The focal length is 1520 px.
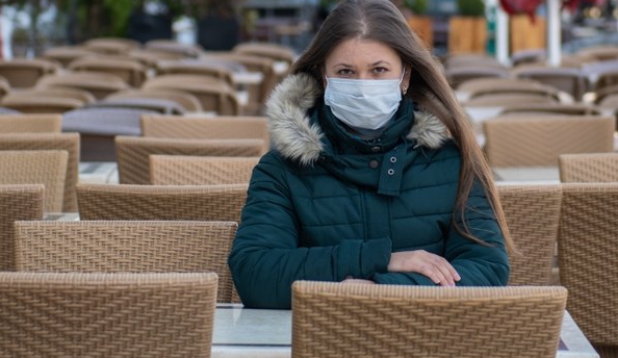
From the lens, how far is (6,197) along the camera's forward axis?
13.6 feet

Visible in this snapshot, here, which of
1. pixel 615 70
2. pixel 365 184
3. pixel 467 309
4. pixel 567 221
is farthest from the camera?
pixel 615 70

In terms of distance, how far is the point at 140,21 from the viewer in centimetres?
2039

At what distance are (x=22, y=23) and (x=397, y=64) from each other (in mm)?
19294

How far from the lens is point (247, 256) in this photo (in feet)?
11.0

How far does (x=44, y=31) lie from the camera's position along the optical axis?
21.6 metres

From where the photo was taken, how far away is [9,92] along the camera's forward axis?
9.13m

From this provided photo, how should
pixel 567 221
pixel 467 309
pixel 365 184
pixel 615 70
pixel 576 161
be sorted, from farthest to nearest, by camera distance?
pixel 615 70 > pixel 576 161 > pixel 567 221 > pixel 365 184 > pixel 467 309

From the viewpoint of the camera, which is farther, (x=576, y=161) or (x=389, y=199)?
(x=576, y=161)

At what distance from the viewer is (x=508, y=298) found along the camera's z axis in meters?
2.60

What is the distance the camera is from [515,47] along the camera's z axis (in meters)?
19.5

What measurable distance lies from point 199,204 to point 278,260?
2.93 ft

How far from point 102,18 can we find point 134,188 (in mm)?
16445

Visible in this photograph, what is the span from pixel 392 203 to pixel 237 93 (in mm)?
8070

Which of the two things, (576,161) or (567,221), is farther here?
(576,161)

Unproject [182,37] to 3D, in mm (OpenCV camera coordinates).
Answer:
(-1863, -2080, 22580)

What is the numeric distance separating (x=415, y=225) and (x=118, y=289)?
906 mm

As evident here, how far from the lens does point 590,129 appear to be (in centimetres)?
630

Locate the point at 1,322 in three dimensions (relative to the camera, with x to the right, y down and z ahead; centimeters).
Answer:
(-56, 26, 277)

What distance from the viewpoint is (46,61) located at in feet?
40.6

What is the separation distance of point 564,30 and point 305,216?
1923 centimetres

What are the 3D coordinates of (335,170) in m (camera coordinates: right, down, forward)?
(0.06, -0.02, 3.41)

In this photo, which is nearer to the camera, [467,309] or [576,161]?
[467,309]
